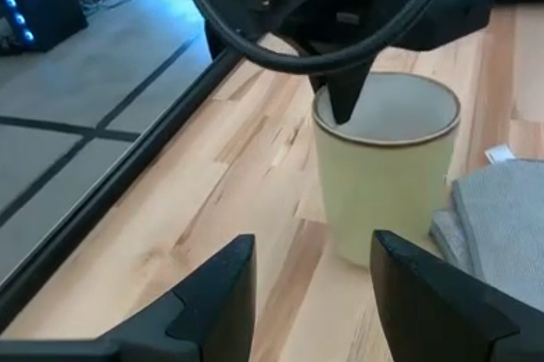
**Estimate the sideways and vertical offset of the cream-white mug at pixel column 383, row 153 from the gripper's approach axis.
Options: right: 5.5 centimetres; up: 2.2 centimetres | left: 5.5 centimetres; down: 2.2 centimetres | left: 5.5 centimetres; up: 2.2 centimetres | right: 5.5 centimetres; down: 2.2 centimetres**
right: 5.5 centimetres; down: 2.2 centimetres

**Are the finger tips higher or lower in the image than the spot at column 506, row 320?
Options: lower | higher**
higher

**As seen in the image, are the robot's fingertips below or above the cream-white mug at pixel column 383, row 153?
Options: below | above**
below

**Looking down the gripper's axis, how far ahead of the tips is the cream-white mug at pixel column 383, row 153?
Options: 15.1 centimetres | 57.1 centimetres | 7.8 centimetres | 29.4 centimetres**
15.1 centimetres

